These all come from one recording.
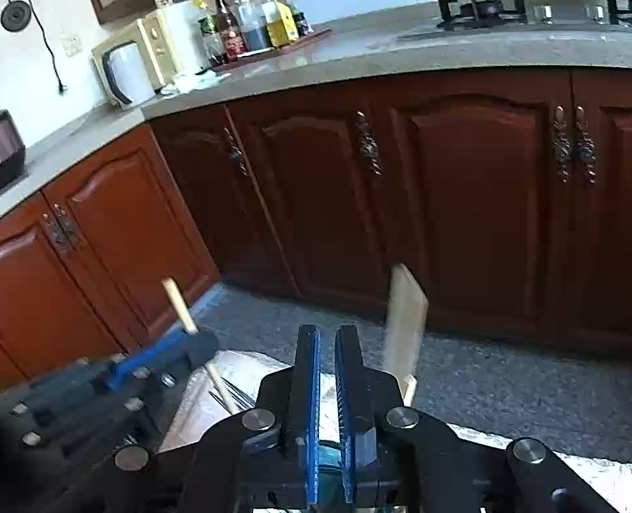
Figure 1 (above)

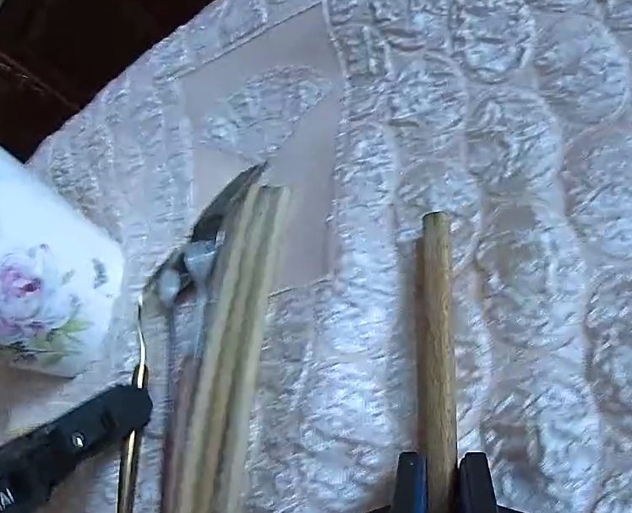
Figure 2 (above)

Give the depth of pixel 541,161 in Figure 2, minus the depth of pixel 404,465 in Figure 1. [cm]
6.9cm
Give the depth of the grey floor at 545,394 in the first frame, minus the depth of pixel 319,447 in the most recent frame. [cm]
70.6cm
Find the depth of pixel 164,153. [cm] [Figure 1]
124.3cm
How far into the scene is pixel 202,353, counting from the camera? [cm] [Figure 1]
19.7cm
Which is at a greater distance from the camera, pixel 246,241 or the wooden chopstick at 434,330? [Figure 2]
pixel 246,241
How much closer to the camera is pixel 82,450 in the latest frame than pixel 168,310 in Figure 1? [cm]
120.2cm
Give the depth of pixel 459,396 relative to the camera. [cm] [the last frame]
12.6cm
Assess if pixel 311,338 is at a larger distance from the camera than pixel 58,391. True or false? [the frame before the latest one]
false
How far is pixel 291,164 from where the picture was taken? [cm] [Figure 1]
98.8cm
